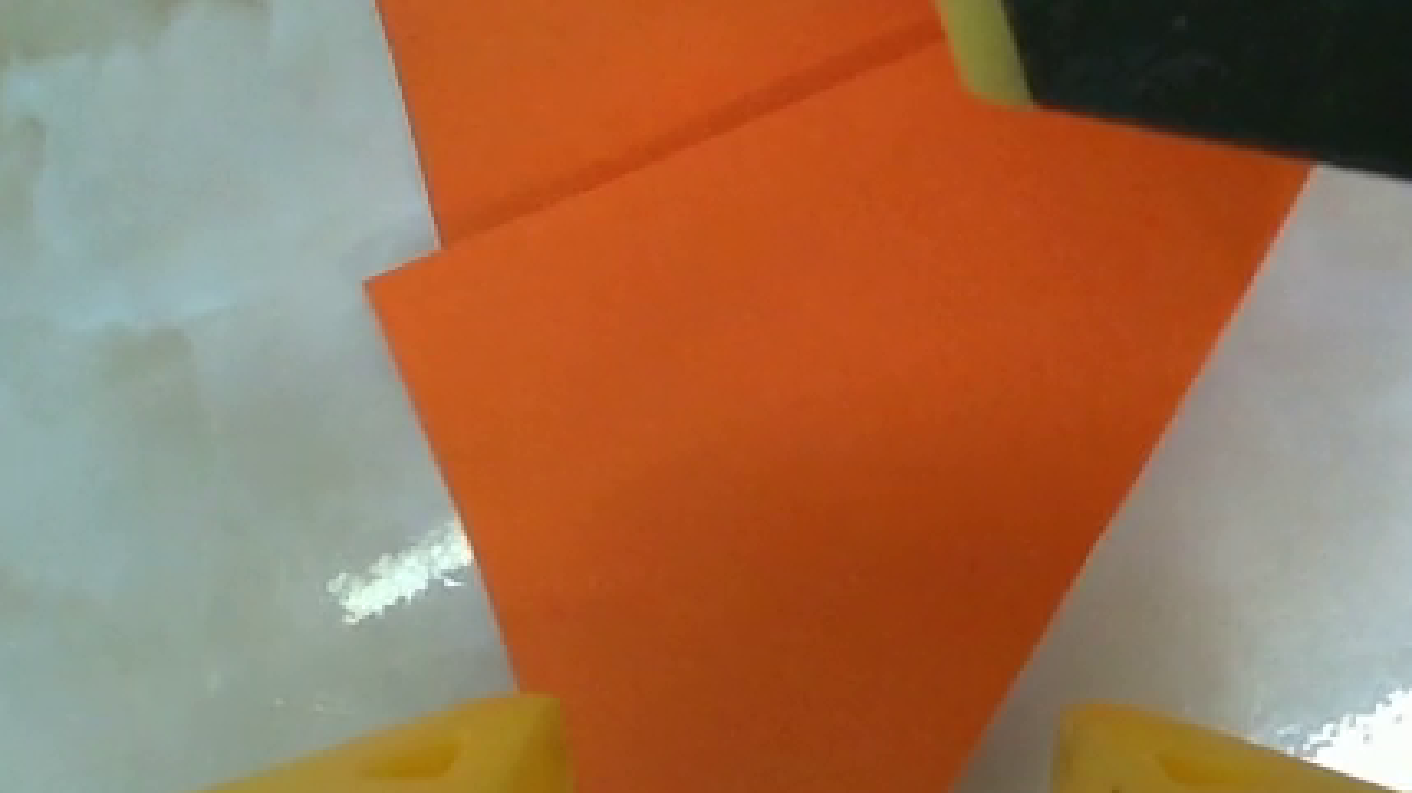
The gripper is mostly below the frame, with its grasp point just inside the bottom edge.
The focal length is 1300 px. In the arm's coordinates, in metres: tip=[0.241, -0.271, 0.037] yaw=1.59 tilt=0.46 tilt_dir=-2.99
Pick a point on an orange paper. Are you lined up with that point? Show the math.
Orange paper: pixel (761, 478)
Spot straight below the gripper: (830, 659)
Gap right in the picture ≈ -0.007 m
Gap up in the picture ≈ 0.017 m
Picture right, in the arm's axes = (cos(yaw), sin(yaw)) = (cos(1.59), sin(1.59)) = (-0.019, 1.000)
Picture up, in the arm's axes = (-sin(yaw), cos(yaw)) = (-1.000, -0.019)
Move = gap right × picture right + gap up × picture up = -0.007 × (-0.019, 1.000) + 0.017 × (-1.000, -0.019) = (-0.017, -0.007) m
New position = tip + move = (0.241, -0.271) + (-0.017, -0.007) = (0.224, -0.278) m
Distance to move = √((-0.017)² + (-0.007)²) = 0.018 m
Lined up (within 0.02 m)? 0.018 < 0.02, so yes
